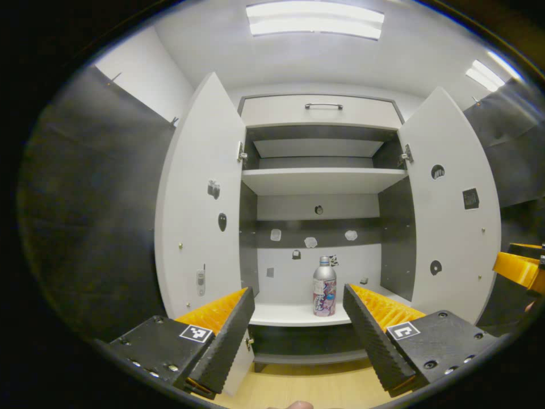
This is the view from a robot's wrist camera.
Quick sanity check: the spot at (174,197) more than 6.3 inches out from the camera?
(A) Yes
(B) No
A
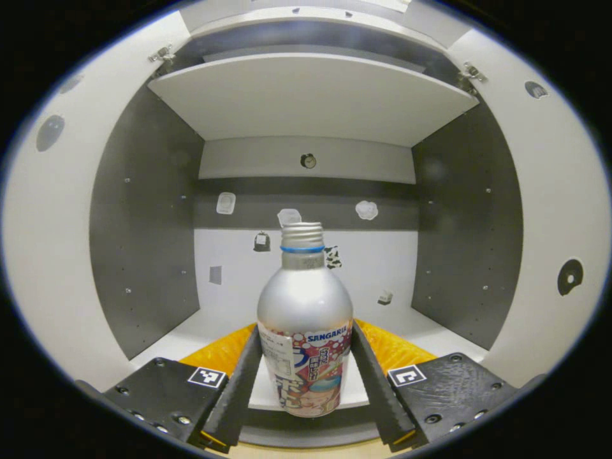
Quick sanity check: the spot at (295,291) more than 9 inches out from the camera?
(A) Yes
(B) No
B
